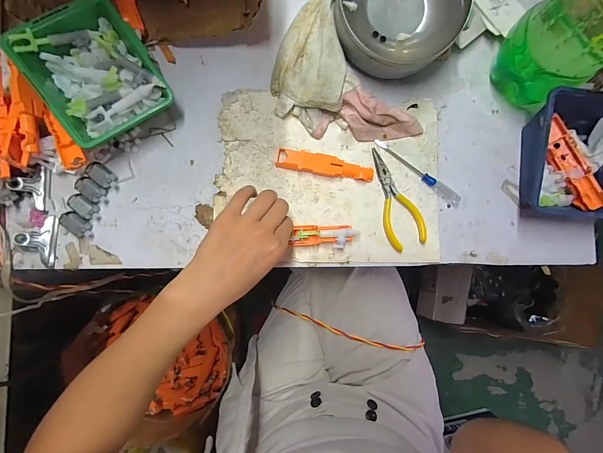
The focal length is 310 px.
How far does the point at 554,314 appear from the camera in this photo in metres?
0.821

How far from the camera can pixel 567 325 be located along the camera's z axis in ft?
2.606

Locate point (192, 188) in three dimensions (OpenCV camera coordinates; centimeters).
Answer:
(-12.8, -4.4, 37.2)

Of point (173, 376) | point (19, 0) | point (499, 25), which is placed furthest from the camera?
point (173, 376)

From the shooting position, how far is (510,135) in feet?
1.318

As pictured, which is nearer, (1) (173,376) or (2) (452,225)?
(2) (452,225)

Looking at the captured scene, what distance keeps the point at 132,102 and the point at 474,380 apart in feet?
3.912

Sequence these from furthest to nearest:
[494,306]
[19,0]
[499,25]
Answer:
[494,306] > [499,25] > [19,0]

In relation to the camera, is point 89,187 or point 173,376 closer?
point 89,187

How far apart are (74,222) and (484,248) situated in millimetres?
483

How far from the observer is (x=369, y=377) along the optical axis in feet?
1.447

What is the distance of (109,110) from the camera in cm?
33.0

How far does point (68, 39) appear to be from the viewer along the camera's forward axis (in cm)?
33.2

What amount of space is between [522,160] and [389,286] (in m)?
0.242

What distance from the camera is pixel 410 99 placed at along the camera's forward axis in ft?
1.310

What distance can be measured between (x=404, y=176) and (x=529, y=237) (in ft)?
0.602

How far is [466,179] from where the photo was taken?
39.2cm

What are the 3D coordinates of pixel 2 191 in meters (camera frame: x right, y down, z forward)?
(-0.314, -0.036, 0.335)

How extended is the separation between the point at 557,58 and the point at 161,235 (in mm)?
464

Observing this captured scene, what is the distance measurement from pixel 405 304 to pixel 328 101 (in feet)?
1.084

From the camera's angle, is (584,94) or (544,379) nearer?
(584,94)

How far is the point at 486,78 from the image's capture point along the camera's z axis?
405mm

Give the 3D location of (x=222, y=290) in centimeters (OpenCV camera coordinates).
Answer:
(-6.9, 5.8, 27.5)
